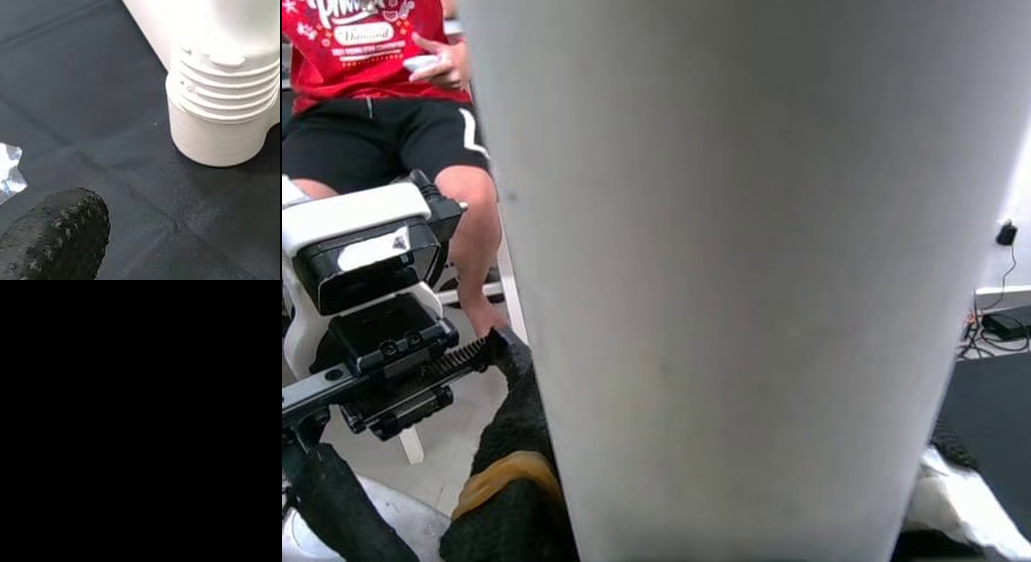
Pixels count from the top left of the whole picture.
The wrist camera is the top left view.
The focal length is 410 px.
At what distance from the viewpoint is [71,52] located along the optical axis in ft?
0.92

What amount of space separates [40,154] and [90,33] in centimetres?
11.2

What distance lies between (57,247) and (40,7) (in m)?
0.28

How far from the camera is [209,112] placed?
18.4cm

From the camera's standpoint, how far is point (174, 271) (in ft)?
0.55

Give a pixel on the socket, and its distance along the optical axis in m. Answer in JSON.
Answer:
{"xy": [226, 109], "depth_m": 0.180}

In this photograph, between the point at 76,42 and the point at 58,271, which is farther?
the point at 76,42

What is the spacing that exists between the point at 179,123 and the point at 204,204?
4.3 cm

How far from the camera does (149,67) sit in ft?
0.86

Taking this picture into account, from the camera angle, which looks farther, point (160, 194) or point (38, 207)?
point (160, 194)

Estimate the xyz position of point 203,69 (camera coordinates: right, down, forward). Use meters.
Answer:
(0.027, -0.029, 0.171)

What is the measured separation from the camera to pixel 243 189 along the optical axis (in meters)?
0.19

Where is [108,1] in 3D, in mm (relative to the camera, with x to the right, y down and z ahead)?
(-22, -104, 324)

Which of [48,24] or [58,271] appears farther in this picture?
[48,24]

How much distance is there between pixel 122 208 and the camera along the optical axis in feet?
0.63

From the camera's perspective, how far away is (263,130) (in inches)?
7.91

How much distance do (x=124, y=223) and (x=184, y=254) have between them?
1.22 inches

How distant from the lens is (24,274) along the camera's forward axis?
6.7 centimetres
